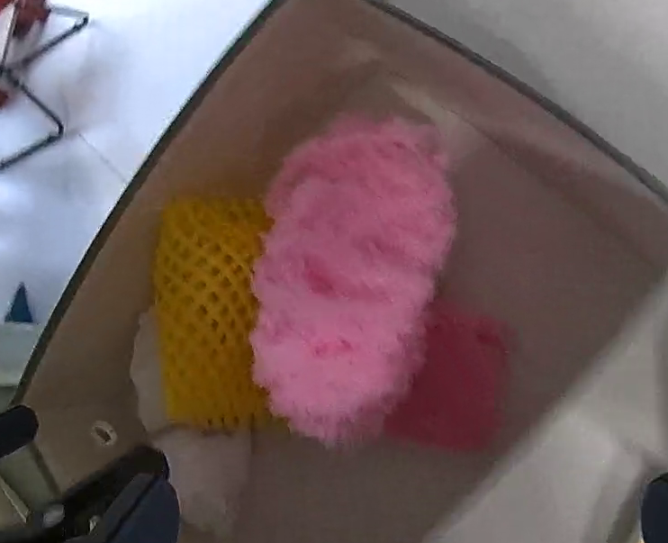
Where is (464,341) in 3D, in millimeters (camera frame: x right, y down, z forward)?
(58, 31, 242)

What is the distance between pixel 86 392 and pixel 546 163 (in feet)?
0.938

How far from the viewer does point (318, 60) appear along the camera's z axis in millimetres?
275

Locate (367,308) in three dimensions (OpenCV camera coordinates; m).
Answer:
(0.013, 0.015, 0.220)

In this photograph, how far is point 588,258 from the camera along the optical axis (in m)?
0.242

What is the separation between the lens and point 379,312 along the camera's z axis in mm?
221

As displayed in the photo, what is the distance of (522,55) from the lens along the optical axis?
10.89 inches

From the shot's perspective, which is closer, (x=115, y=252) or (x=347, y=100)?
(x=115, y=252)

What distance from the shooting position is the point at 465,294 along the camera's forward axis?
0.266m

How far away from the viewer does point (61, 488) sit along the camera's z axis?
24.7cm

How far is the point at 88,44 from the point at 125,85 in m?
0.307

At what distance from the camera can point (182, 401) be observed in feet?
0.832

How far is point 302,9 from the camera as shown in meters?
0.241

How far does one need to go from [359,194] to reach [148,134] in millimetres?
1093

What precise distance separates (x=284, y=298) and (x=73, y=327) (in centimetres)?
12.7

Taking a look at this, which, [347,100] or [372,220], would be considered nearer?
[372,220]

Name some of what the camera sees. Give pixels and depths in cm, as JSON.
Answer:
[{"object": "white table", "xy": [602, 66], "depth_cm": 25.6}]

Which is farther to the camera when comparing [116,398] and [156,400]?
[116,398]
